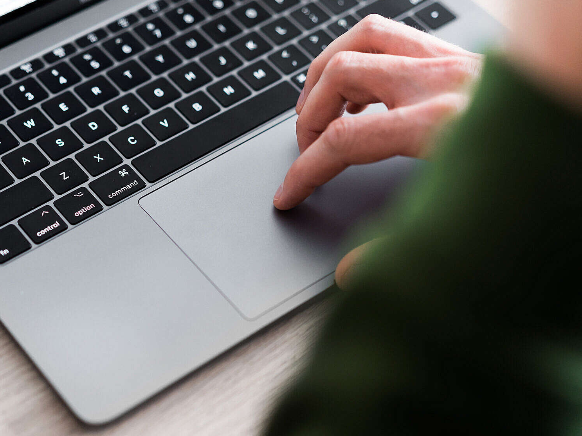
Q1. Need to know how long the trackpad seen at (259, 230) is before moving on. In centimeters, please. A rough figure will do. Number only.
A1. 12

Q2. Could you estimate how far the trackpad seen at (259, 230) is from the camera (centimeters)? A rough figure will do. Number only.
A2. 49

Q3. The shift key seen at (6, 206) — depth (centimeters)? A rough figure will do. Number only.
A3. 50

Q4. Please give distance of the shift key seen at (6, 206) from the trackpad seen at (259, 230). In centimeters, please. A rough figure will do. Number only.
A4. 12

